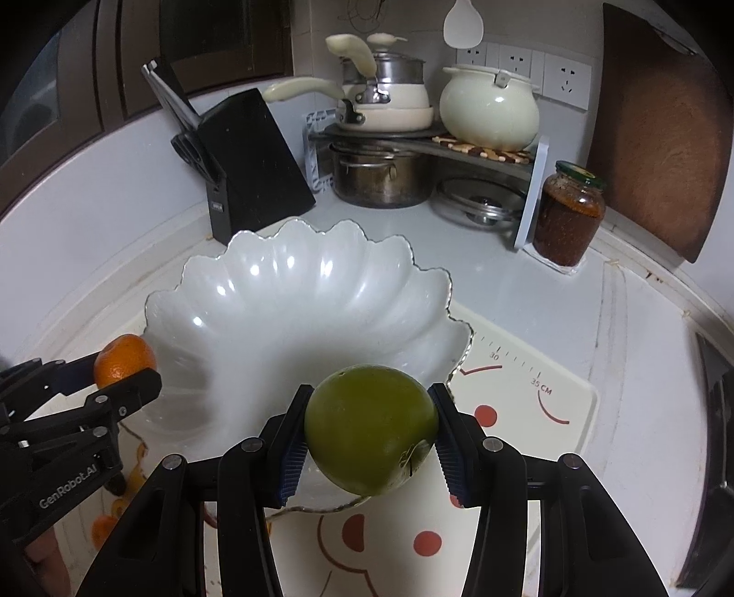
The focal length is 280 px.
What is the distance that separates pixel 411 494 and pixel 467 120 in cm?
44.4

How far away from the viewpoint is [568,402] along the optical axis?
21.1 centimetres

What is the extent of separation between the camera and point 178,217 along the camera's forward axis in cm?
37.7

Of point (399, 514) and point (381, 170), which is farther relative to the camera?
point (381, 170)

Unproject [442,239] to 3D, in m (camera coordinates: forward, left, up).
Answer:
(0.401, -0.105, 0.113)

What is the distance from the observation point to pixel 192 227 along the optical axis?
398 millimetres

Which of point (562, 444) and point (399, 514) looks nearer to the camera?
point (399, 514)

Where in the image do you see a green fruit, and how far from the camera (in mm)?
[370,427], 79 mm

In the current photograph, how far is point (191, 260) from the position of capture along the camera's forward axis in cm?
25.3

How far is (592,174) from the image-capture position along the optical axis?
0.913ft

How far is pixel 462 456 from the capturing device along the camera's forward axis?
69 millimetres

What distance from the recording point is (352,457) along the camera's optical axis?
77mm

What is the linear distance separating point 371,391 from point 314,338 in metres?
0.185

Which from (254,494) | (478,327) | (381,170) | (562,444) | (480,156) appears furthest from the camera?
(381,170)

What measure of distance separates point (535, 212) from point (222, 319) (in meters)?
0.449

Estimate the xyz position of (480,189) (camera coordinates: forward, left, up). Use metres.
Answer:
(0.420, -0.184, 0.214)

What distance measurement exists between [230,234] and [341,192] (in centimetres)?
21.8

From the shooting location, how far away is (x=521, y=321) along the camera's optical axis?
0.936 feet

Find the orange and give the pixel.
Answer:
(123, 358)
